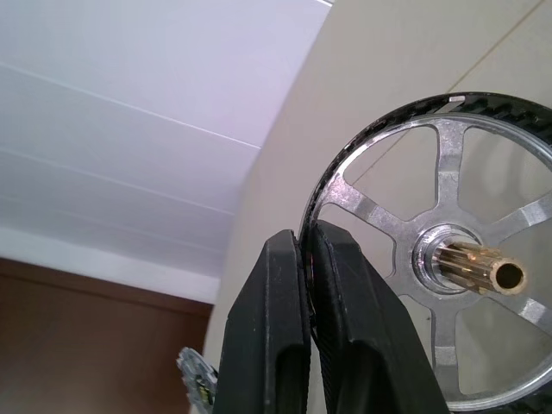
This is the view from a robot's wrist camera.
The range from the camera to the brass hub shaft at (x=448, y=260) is 8.6 cm.
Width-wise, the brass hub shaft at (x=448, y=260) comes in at 1.1 cm.
